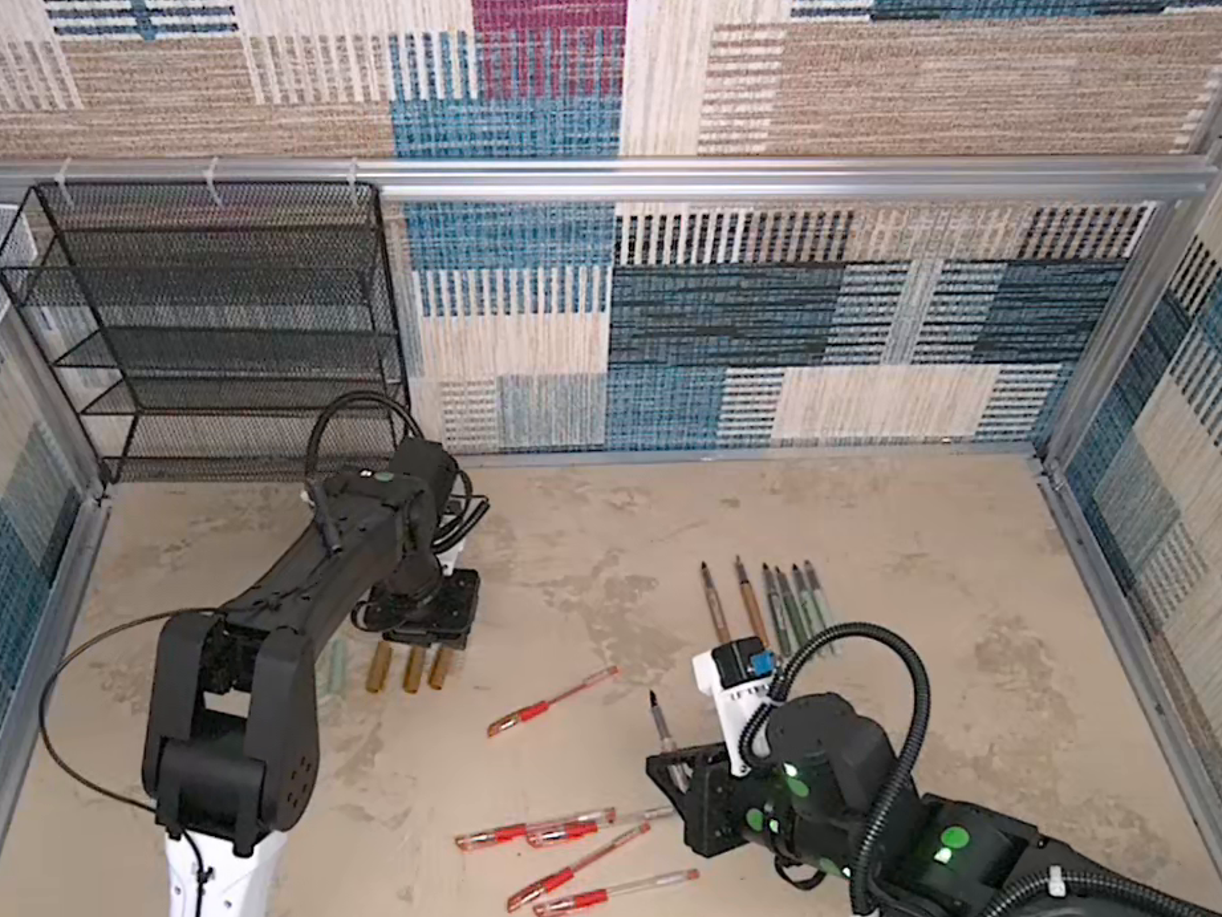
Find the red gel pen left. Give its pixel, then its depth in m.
(530, 836), 0.921 m
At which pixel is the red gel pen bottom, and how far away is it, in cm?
(573, 900), 88.7 cm
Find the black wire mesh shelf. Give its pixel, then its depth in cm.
(258, 325), 111.4 cm
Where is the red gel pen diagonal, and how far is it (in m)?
(557, 879), 0.902 m
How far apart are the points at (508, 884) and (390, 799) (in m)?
0.141
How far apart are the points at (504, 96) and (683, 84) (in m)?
0.162
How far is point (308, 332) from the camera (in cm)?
112.1
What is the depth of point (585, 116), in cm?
93.3
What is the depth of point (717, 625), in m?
1.069
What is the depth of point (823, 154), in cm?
96.5
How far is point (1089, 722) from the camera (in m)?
0.996
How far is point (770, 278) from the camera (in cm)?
108.2
